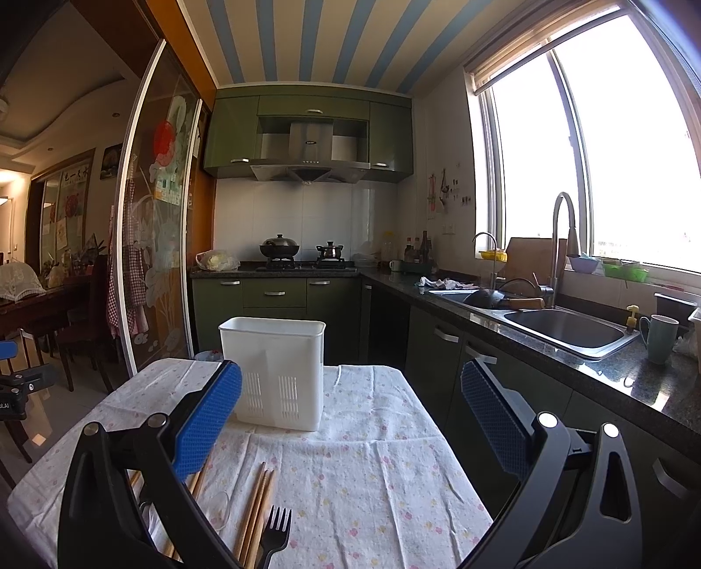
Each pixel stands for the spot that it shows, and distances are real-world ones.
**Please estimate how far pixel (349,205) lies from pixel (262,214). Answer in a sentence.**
I get 82 cm.

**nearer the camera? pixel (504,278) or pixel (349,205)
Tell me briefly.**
Pixel (504,278), by the look of it.

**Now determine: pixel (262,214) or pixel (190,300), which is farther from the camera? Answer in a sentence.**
My answer is pixel (262,214).

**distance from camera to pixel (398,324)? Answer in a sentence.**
The depth is 127 cm.

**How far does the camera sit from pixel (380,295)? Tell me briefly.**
Close to 156 cm.

